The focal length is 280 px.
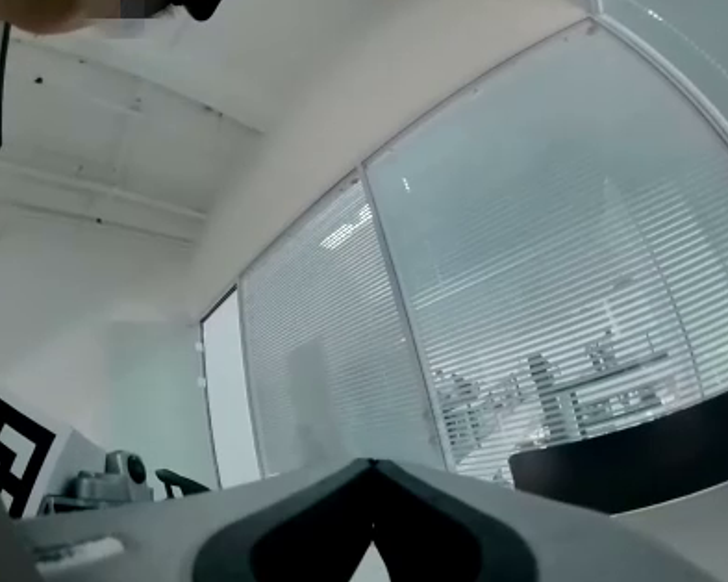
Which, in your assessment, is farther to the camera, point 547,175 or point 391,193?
point 391,193

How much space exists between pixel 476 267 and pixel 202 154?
248.6 centimetres

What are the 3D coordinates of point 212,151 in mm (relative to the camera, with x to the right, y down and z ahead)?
(-1323, -1236, 2186)

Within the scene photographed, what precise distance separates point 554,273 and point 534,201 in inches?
9.36

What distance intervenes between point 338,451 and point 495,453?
0.661 meters

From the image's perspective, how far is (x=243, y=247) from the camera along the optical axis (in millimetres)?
1897

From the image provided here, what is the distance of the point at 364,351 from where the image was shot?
3.574 feet

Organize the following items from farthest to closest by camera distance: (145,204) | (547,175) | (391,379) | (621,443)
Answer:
(145,204), (391,379), (547,175), (621,443)

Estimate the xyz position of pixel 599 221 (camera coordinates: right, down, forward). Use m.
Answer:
(0.654, -0.208, 0.636)

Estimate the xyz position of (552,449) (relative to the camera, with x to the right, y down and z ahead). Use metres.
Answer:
(0.495, 0.408, 0.575)

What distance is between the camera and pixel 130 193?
211.8 centimetres

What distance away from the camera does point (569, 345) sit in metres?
0.642

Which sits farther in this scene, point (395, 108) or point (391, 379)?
point (395, 108)

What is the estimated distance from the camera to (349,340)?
115.0cm

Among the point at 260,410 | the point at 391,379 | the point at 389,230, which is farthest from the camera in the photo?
the point at 260,410

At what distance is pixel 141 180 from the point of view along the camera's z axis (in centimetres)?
212.6

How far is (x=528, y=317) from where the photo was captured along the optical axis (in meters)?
0.730

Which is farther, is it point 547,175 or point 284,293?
point 284,293

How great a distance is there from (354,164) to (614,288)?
1.162m

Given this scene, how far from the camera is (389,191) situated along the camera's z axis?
1.157 meters

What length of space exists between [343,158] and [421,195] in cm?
56.4

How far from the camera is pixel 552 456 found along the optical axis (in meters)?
0.570

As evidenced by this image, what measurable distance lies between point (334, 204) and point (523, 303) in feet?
3.239
